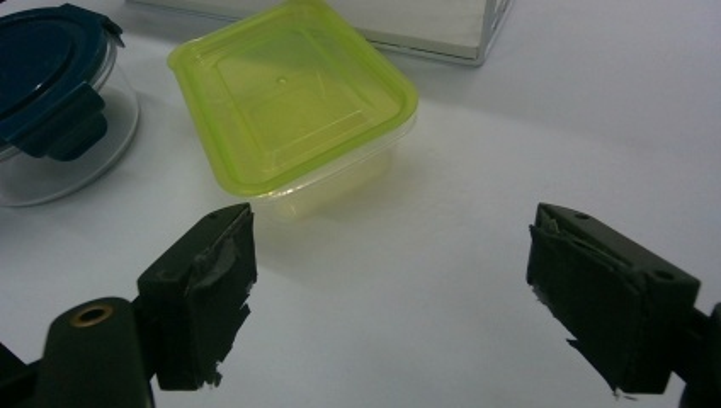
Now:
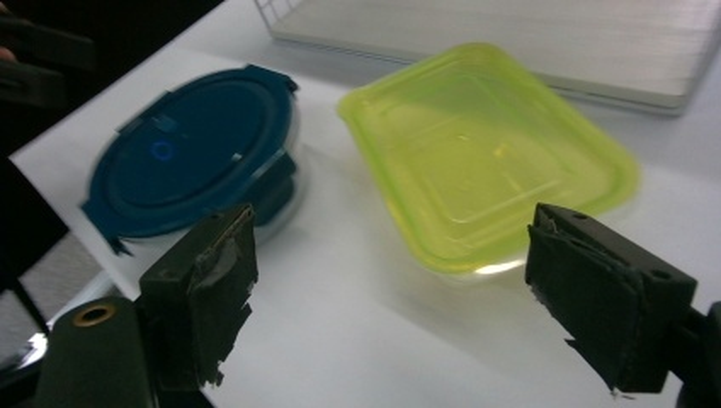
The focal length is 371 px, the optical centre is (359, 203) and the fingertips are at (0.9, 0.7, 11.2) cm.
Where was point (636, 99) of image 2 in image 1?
[447, 51]
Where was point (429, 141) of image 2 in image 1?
[252, 86]
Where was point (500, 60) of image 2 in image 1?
[325, 14]
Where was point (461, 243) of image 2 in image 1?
[269, 170]
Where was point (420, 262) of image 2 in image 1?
[227, 190]
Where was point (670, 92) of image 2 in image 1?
[470, 45]
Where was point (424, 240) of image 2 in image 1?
[234, 170]
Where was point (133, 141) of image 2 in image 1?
out of view
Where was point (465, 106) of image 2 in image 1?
[289, 55]
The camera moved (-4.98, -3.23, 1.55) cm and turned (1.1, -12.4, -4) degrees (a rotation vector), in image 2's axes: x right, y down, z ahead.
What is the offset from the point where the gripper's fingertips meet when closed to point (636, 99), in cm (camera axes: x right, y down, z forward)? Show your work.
Same point in image 1: (447, 51)
Lens distortion: small
Without the rotation = (447, 51) rotated by (-1.1, 12.4, 4) degrees = (548, 57)
Parallax in x = 548 − 636 = -88 px
Pixels from centre = 548 − 359 = 189 px
Depth = (focal length × move right − pixels from centre × move ahead) / parallax = (371 × (-4.98) − 189 × 1.55) / (-88) = (-1847.58 − 292.95) / (-88) = -2140.53 / (-88) = 24.3 cm
Right of the camera ≈ 18.4 cm
Down from the camera ≈ -6.9 cm
From the fingertips = (right, down, depth) − fingertips = (18.4, -6.9, 24.3) − (0.9, 0.7, 11.2) = (17.5, -7.6, 13.1) cm
Between the fingers? no
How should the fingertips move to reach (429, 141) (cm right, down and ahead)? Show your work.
Same point in image 1: (252, 86)
Lens distortion: small
Without the rotation = (252, 86) rotated by (-1.1, 12.4, 4) degrees = (343, 94)
Parallax in x = 343 − 429 = -86 px
Pixels from centre = 343 − 359 = -16 px
Depth = (focal length × move right − pixels from centre × move ahead) / parallax = (371 × (-4.98) − (-16) × 1.55) / (-86) = (-1847.58 − (-24.8)) / (-86) = -1822.78 / (-86) = 21.2 cm
Right of the camera = (x − centre x) × depth / focal length = (429 − 359) × 21.2 / 371 = 4.0 cm
Down from the camera = (y − centre y) × depth / focal length = (141 − 203) × 21.2 / 371 = -3.5 cm
From the fingertips = (right, down, depth) − fingertips = (4.0, -3.5, 21.2) − (0.9, 0.7, 11.2) = (3.1, -4.2, 10.0) cm
Between the fingers? no
